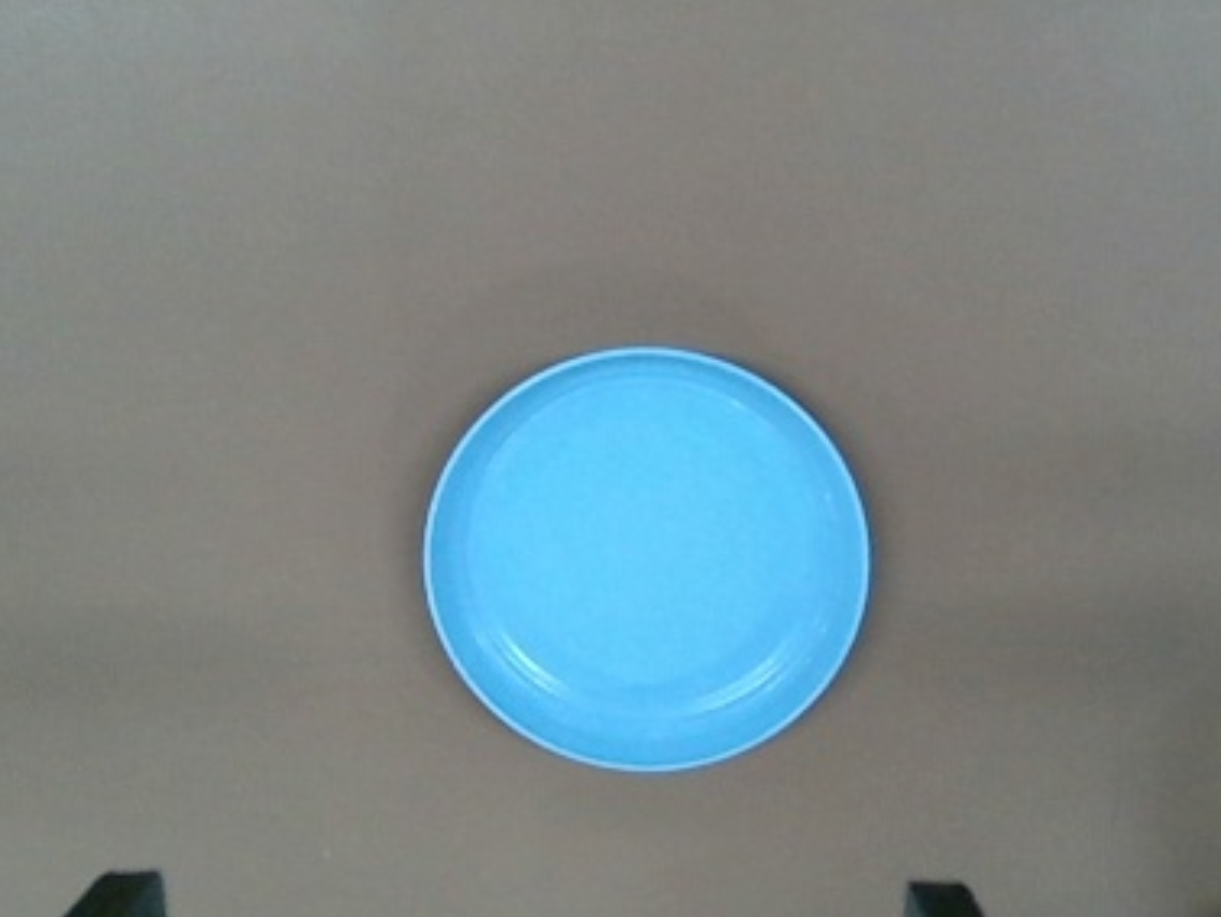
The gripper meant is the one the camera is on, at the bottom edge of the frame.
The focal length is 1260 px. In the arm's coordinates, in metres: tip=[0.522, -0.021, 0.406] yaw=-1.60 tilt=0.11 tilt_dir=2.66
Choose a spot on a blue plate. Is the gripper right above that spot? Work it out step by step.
Blue plate: pixel (642, 562)
Going straight down, the gripper lands at: (641, 393)
Gap right in the image ≈ 0.000 m
Gap up in the image ≈ -0.079 m
Image right, in the arm's axes = (cos(yaw), sin(yaw)) = (cos(-1.60), sin(-1.60)) = (-0.029, -1.000)
Image up, in the arm's axes = (-sin(yaw), cos(yaw)) = (1.000, -0.029)
Move = gap right × image right + gap up × image up = 0.000 × (-0.029, -1.000) + (-0.079) × (1.000, -0.029) = (-0.079, 0.002) m
Goal = tip + move = (0.522, -0.021) + (-0.079, 0.002) = (0.443, -0.019) m
Distance to move = √((-0.079)² + 0.002²) = 0.079 m
Lined up (within 0.02 m)? 0.079 ≥ 0.02, so no
